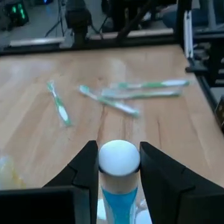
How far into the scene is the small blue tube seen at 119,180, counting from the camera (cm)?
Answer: 10.0
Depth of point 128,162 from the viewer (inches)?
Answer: 4.0
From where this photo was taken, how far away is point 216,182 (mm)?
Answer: 304
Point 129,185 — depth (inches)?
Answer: 4.1
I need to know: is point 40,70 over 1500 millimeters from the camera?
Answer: No
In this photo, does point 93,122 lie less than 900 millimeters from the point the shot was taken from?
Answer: Yes
